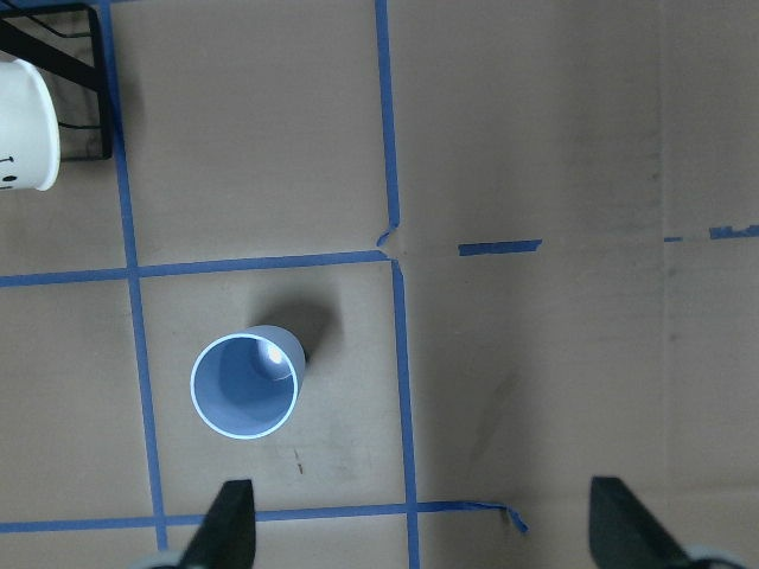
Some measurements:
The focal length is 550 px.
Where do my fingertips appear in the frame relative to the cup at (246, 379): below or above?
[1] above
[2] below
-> 2
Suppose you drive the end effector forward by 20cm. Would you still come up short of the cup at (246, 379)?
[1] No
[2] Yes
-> 2
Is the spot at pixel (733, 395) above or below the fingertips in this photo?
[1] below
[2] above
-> 2
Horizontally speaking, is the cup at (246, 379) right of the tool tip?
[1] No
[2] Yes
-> 1
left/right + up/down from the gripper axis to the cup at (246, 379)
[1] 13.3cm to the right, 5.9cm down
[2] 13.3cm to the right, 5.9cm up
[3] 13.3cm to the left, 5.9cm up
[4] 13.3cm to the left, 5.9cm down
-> 4
